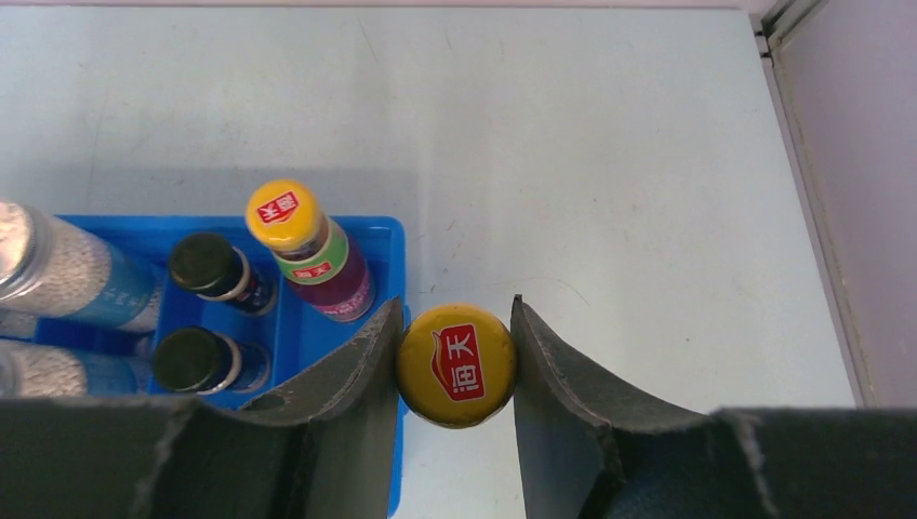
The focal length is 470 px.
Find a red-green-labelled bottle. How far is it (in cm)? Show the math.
Position in the image: (319, 258)
Edges: (284, 275), (339, 226)
Apparent size = sqrt((339 - 284)^2 + (275 - 226)^2) = 74 px
Real size ≈ 4.1 cm
Distance = focal length * real size / apparent size = 470 * 4.1 / 74 = 26.0 cm
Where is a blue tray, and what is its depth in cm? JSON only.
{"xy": [297, 334], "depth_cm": 38.0}
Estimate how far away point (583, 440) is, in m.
0.06
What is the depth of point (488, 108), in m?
0.46
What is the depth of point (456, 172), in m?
0.44
